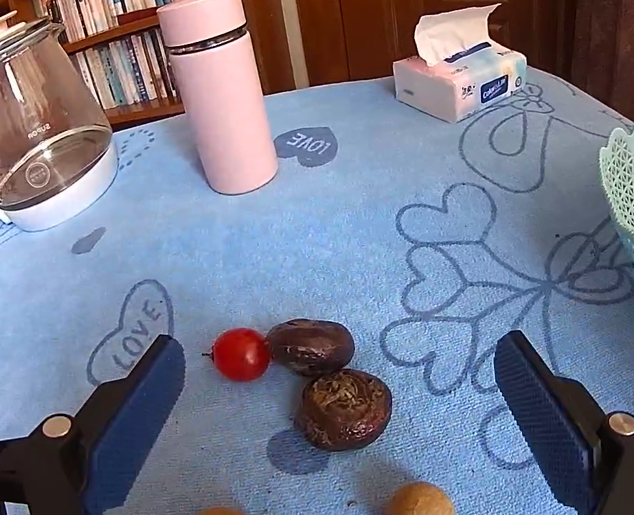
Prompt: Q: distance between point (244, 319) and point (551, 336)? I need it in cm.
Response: 17.3

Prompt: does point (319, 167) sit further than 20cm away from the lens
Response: yes

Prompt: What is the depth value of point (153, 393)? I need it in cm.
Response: 9.3

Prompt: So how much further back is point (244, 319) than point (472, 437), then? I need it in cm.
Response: 7.4

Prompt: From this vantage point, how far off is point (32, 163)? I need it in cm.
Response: 32.1

